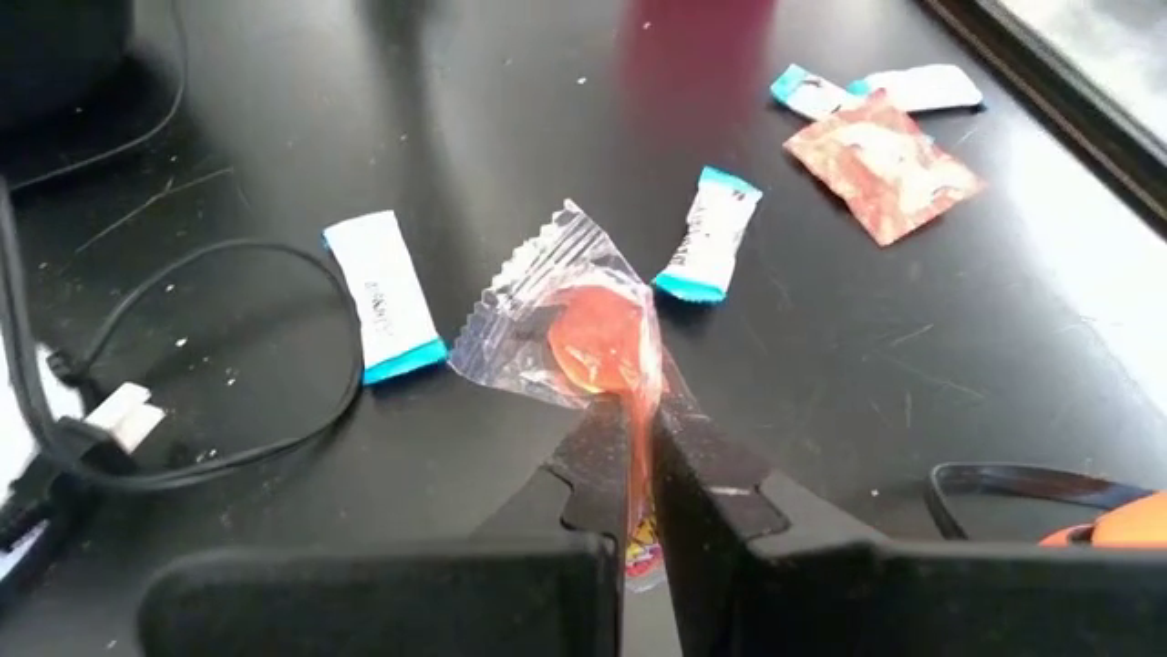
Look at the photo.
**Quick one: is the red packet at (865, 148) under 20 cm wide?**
yes

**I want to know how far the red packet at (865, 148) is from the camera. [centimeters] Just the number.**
33.3

